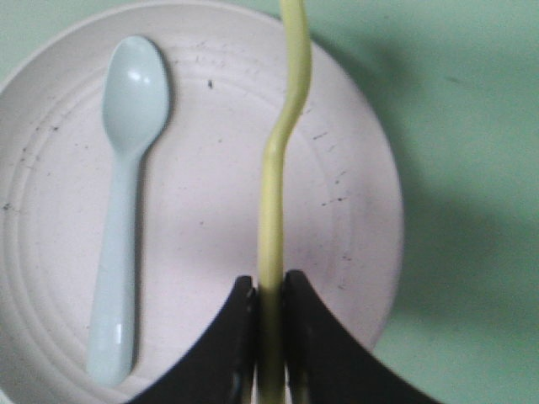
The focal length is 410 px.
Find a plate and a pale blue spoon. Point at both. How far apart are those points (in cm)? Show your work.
Plate: pixel (223, 50), depth ≈ 19.3 cm
Pale blue spoon: pixel (137, 97), depth ≈ 19.0 cm
Gap across the image ≈ 4.5 cm
Depth gap = 19.3 - 19.0 = 0.3 cm
Distance = √(gap across the image² + depth gap²) = √(4.5² + 0.3²) = 4.5 cm
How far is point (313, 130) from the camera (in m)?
0.189
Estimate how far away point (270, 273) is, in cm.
10.4
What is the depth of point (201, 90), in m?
0.197
